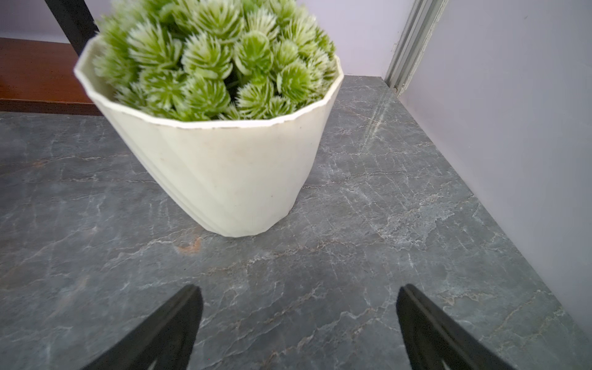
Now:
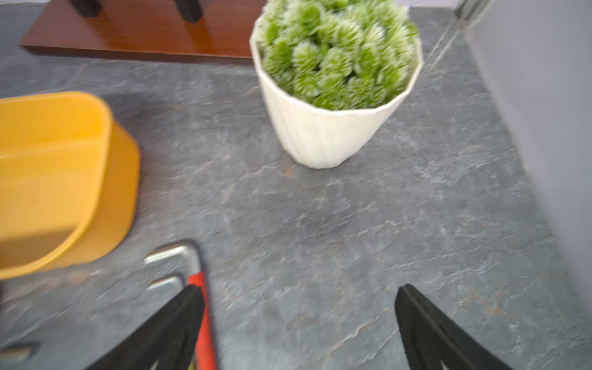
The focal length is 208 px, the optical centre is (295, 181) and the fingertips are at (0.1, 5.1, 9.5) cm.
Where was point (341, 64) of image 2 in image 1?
[214, 58]
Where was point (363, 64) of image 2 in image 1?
[251, 60]
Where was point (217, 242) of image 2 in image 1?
out of view
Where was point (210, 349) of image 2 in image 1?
out of view
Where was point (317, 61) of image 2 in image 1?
[177, 57]
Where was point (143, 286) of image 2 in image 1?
out of view
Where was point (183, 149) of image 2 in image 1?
[18, 224]
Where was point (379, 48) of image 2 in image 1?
[272, 41]
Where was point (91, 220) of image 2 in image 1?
out of view
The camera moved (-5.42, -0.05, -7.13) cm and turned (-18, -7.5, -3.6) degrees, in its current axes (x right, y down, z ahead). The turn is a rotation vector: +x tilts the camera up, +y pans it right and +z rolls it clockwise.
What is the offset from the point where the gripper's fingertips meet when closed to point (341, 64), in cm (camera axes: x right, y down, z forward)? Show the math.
Same point in image 1: (214, 58)
Lens distortion: small
With the camera's turn undone = (214, 58) rotated by (18, 7.5, 3.6) degrees = (237, -51)
Parallax in y = -51 − 64 = -115 px
Pixels from centre = -51 − 181 = -232 px
Depth = (focal length × move down − pixels from centre × move ahead) ÷ parallax = (208 × (-0.05) − (-232) × (-7.13)) ÷ (-115) = (-10.4 − 1654.16) ÷ (-115) = -1664.56 ÷ (-115) = 14.5 cm
Right of the camera ≈ 3.1 cm
Down from the camera ≈ -7.7 cm
Offset = (right, down, depth) − fingertips = (3.1, -7.7, 14.5) − (0.1, 5.1, 9.5) = (3.0, -12.8, 5.0) cm
Between the fingers? no
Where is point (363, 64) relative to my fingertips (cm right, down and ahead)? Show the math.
Same point in image 1: (251, 60)
Lens distortion: small
With the camera's turn undone = (251, 60) rotated by (18, 7.5, 3.6) degrees = (282, -50)
Parallax in y = -50 − 64 = -114 px
Pixels from centre = -50 − 181 = -231 px
Depth = (focal length × move down − pixels from centre × move ahead) ÷ parallax = (208 × (-0.05) − (-231) × (-7.13)) ÷ (-114) = (-10.4 − 1647.03) ÷ (-114) = -1657.43 ÷ (-114) = 14.5 cm
Right of the camera ≈ 4.8 cm
Down from the camera ≈ -7.6 cm
Offset = (right, down, depth) − fingertips = (4.8, -7.6, 14.5) − (0.1, 5.1, 9.5) = (4.7, -12.7, 5.0) cm
Between the fingers? no
